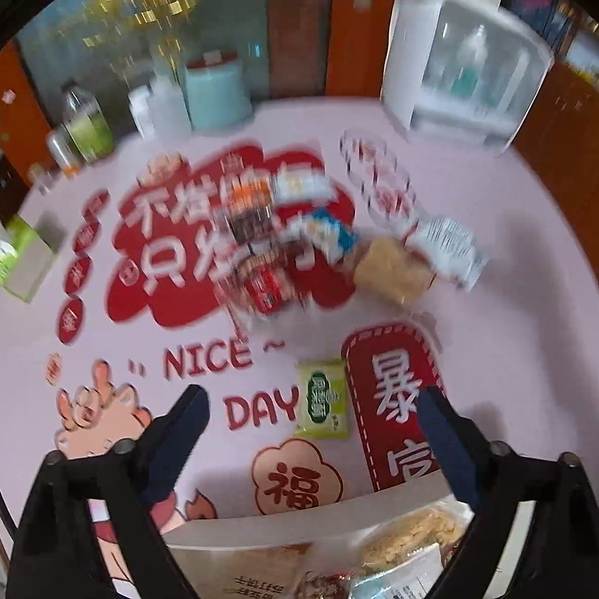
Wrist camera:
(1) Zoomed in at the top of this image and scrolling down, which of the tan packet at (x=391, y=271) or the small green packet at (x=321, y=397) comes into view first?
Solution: The tan packet.
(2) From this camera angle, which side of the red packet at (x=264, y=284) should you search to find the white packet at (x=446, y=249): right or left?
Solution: Right.
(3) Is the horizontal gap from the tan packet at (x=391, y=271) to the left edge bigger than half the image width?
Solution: Yes.
